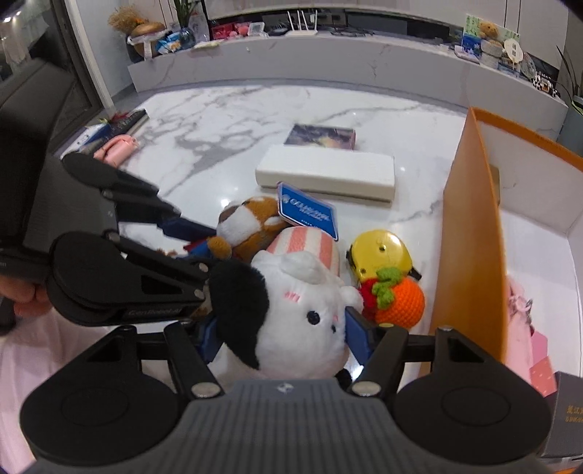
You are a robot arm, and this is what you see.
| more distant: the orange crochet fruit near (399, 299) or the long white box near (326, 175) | the long white box |
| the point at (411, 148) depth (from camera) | 34.5 cm |
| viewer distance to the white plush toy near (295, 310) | 11.3 cm |
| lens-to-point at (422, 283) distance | 22.6 cm |
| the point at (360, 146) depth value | 35.6 cm |
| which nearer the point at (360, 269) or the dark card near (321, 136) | the point at (360, 269) |
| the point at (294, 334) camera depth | 10.8 cm |
